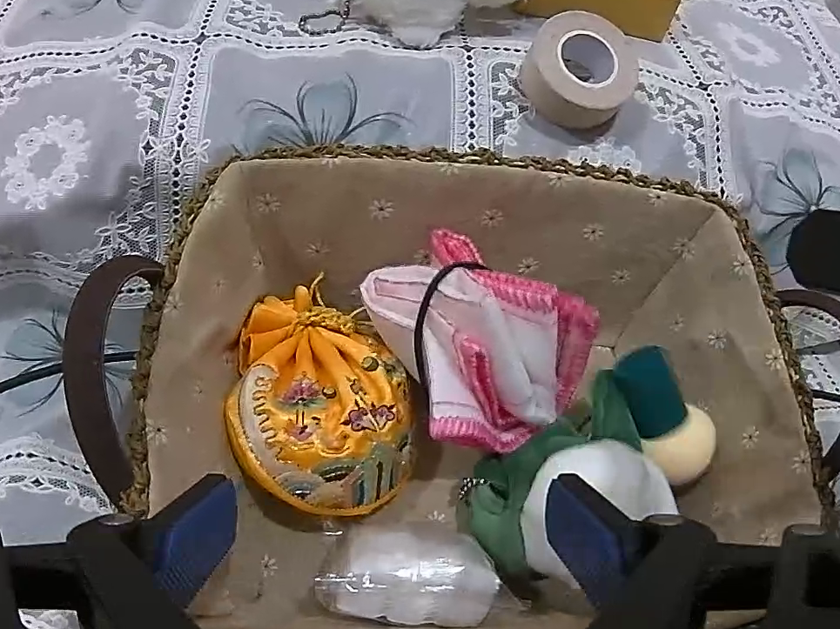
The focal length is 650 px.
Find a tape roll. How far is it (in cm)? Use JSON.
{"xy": [578, 67], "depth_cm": 25.5}
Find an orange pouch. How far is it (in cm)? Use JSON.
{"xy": [315, 424], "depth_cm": 21.8}
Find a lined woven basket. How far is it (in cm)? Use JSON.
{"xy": [478, 164], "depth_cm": 24.1}
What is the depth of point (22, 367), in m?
0.260
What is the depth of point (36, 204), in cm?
22.6
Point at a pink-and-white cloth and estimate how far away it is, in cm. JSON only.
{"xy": [498, 342], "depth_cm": 21.8}
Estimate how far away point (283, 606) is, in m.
0.214
